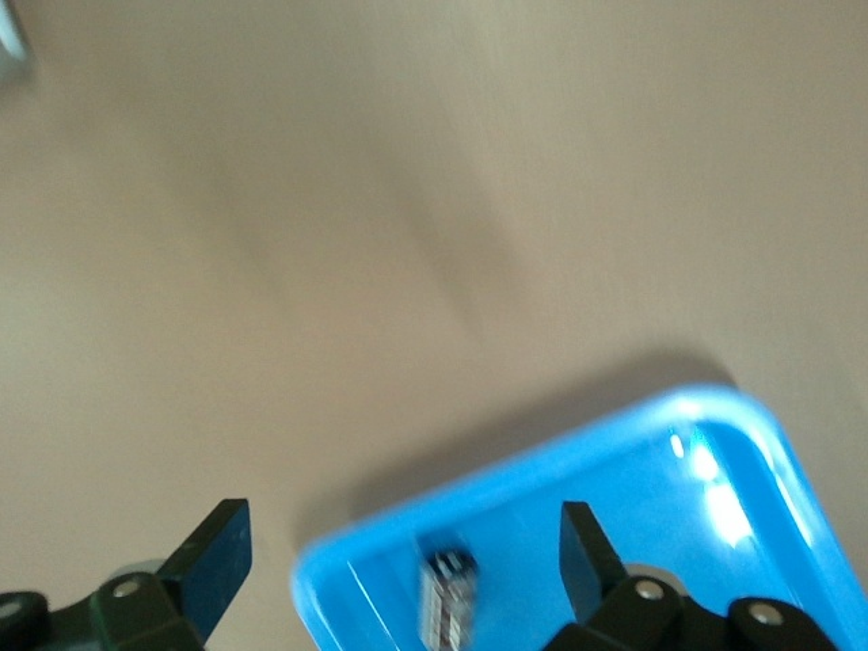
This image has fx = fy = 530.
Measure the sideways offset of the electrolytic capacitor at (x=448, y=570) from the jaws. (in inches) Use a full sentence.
The lateral move that lines the hand up with the electrolytic capacitor at (x=448, y=570) is 0.6 in right.
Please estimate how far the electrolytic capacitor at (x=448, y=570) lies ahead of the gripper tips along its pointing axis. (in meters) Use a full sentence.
In the pointing direction, the distance still to close between the jaws and the electrolytic capacitor at (x=448, y=570) is 0.108 m.
